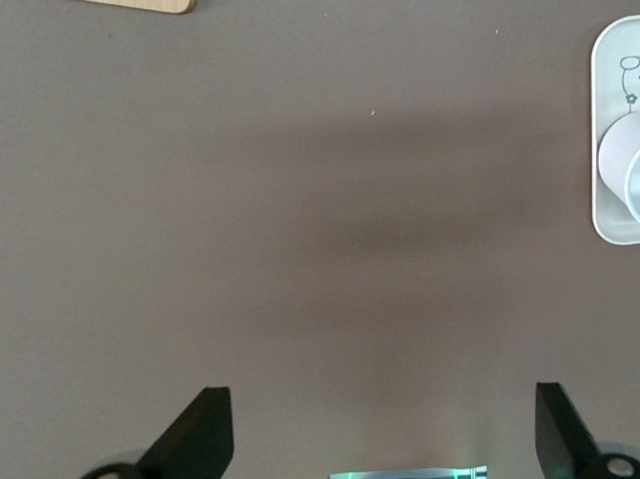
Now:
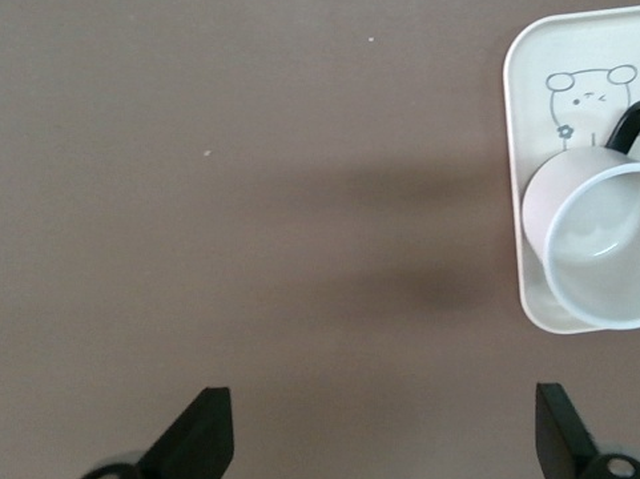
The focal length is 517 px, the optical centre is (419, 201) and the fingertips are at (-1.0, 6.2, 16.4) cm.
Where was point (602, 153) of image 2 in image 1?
out of view
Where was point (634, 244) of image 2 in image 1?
out of view
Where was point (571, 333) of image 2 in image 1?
[627, 244]
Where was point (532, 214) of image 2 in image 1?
[606, 158]
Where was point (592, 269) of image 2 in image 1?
out of view
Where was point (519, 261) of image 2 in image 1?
[593, 192]
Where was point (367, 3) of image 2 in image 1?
[495, 5]
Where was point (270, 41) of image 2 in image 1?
[423, 32]
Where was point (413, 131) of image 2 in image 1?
[522, 97]
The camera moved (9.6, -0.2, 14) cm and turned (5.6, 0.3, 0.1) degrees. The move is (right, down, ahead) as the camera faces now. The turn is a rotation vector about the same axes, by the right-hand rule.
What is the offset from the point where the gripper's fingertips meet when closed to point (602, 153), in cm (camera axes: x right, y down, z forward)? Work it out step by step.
In image 1: out of view, so can't triangulate
Estimated depth ≈ 31.1 cm
Right of the camera = (x - centre x) · depth / focal length = (602 - 419) · 31.1 / 517 = 11.0 cm
Down from the camera = (y - centre y) · depth / focal length = (153 - 201) · 31.1 / 517 = -2.9 cm
Offset = (right, down, depth) - fingertips = (11.0, -2.9, 31.1) - (-1.0, 6.2, 16.4) = (12.0, -9.1, 14.7) cm
Would closing now pinch that exact spot? no
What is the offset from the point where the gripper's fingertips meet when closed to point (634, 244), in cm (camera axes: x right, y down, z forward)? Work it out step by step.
In image 1: out of view, so can't triangulate
Estimated depth ≈ 35.8 cm
Right of the camera = (x - centre x) · depth / focal length = (634 - 419) · 35.8 / 517 = 14.9 cm
Down from the camera = (y - centre y) · depth / focal length = (244 - 201) · 35.8 / 517 = 3.0 cm
Offset = (right, down, depth) - fingertips = (14.9, 3.0, 35.8) - (-1.0, 6.2, 16.4) = (15.9, -3.2, 19.4) cm
Would closing now pinch that exact spot? no
